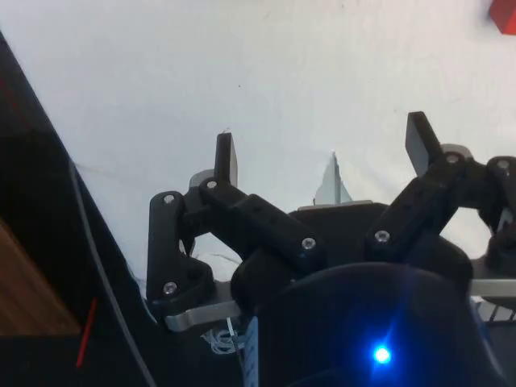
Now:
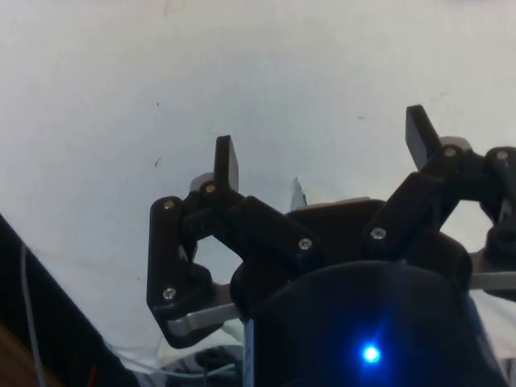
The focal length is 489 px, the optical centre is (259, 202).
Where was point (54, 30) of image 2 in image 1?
[169, 20]
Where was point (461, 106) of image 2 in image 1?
[470, 107]
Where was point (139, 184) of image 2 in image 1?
[204, 147]
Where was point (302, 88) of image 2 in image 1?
[357, 84]
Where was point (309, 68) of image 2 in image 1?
[365, 69]
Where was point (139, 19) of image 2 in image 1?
[243, 20]
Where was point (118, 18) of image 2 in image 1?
[226, 17]
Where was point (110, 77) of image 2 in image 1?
[205, 61]
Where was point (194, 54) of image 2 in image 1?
[279, 50]
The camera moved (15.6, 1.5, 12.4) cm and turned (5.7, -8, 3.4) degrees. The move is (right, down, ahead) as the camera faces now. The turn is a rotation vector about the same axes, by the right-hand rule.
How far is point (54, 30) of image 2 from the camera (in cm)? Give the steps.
Same point in image 1: (169, 20)
Lens distortion: small
With the camera's turn undone = (169, 20) rotated by (-5.7, 8, -3.4) degrees = (231, 79)
Parallax in x = 231 − 54 = 177 px
Pixels from centre = 231 − 259 = -28 px
Depth = (focal length × move right − pixels from centre × move ahead) / parallax = (489 × 15.6 − (-28) × 12.4) / 177 = (7628.4 − (-347.2)) / 177 = 7975.6 / 177 = 45.1 cm
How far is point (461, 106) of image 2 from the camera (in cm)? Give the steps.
Same point in image 1: (470, 107)
Lens distortion: small
With the camera's turn undone = (470, 107) rotated by (-5.7, 8, -3.4) degrees = (547, 137)
Parallax in x = 547 − 461 = 86 px
Pixels from centre = 547 − 259 = 288 px
Depth = (focal length × move right − pixels from centre × move ahead) / parallax = (489 × 15.6 − 288 × 12.4) / 86 = (7628.4 − 3571.2) / 86 = 4057.2 / 86 = 47.2 cm
